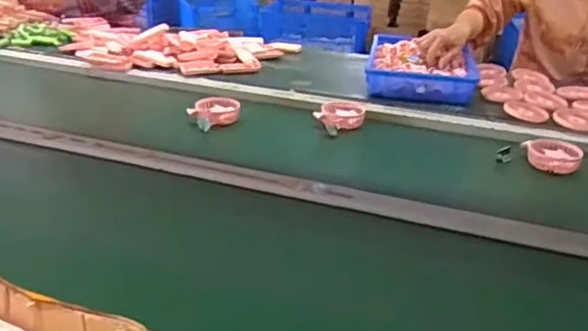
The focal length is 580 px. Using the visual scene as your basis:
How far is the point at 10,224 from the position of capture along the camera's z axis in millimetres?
947

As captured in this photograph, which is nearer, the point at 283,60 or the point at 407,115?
the point at 407,115

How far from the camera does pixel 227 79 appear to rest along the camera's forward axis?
1292mm

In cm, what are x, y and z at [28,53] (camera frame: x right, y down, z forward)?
(-63.7, -26.7, 139.0)

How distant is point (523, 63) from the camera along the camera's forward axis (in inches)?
58.86

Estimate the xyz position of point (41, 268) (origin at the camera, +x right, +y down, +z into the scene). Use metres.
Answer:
(-0.414, 0.169, 0.956)

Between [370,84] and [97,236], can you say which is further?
[370,84]

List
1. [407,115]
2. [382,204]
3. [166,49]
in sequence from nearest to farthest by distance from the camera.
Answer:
[382,204] → [407,115] → [166,49]

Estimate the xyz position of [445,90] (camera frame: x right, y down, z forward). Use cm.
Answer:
(30.8, -15.2, 118.2)

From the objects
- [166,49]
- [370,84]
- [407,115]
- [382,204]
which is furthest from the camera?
[166,49]

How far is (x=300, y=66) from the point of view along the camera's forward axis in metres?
1.378

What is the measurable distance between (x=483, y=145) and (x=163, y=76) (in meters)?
0.705

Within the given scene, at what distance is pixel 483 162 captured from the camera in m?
1.048

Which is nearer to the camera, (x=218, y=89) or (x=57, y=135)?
(x=57, y=135)

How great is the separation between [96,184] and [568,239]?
2.376 ft

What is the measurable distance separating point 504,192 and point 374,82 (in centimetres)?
34.8

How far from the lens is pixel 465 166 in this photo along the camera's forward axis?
1.075m

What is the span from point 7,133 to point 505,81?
39.85 inches

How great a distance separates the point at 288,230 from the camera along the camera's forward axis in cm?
91.1

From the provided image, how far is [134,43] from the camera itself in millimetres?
1375

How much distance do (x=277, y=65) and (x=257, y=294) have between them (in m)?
0.630

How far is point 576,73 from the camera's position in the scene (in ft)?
4.524

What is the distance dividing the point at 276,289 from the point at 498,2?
88.9 centimetres
